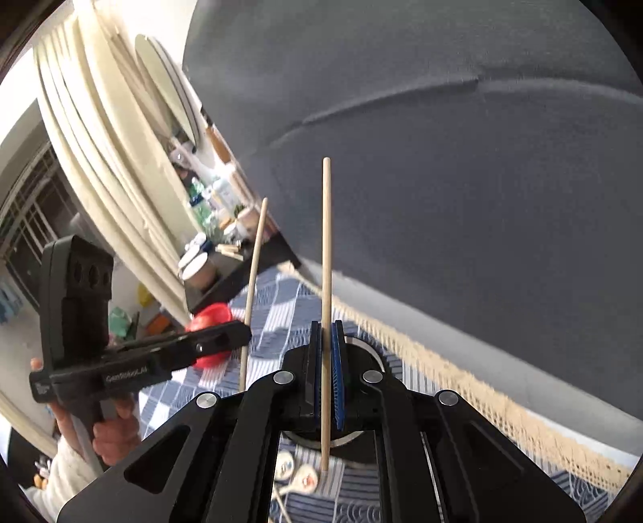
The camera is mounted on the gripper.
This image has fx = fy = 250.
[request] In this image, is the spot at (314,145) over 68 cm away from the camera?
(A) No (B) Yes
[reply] (A)
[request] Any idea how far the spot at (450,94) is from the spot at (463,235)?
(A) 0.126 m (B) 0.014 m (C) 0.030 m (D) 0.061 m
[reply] (A)
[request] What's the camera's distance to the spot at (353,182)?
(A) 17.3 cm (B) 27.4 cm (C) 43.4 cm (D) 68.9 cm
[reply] (B)
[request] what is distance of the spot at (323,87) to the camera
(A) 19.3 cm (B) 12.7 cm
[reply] (A)
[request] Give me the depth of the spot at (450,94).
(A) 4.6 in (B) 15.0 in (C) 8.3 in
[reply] (A)
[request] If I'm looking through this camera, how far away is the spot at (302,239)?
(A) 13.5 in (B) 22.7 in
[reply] (B)
